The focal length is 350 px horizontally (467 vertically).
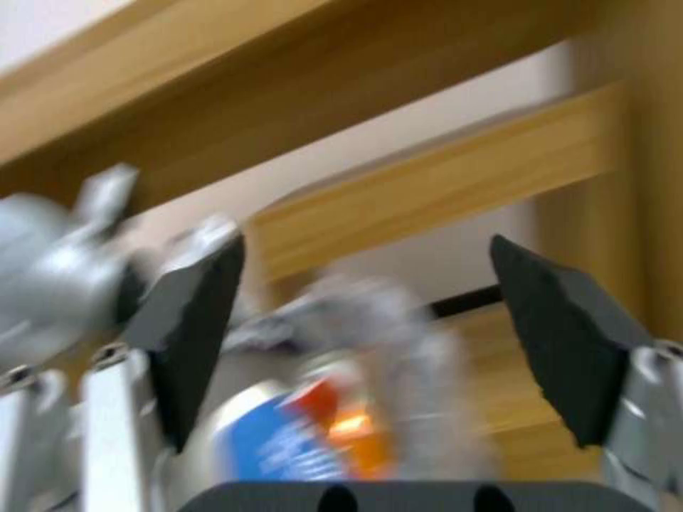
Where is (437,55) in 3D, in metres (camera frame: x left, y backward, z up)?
(-0.210, -0.755, 0.328)

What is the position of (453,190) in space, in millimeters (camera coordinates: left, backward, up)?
(-185, -575, 80)

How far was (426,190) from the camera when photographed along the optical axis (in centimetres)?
58.0

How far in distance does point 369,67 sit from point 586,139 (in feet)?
1.45

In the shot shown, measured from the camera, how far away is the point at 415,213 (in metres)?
0.59

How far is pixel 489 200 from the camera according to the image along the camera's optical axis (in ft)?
1.87

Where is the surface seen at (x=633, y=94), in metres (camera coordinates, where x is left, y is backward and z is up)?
(-0.439, -0.516, 0.180)

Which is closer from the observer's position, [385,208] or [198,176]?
[385,208]

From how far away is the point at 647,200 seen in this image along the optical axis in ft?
1.75

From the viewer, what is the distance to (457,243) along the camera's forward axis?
1.22 meters

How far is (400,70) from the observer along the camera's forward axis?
0.78 meters

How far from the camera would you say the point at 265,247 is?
2.050 feet

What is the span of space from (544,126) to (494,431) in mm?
413

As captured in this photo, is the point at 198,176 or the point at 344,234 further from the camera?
the point at 198,176

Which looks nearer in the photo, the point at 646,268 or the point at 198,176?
the point at 646,268

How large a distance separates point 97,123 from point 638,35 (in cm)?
85.9

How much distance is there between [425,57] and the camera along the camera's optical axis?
30.05 inches

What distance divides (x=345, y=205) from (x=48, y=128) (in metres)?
0.53

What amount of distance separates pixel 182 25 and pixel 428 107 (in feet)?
2.60

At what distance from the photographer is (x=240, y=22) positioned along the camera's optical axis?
530 mm

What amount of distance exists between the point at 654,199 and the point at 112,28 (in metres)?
0.88
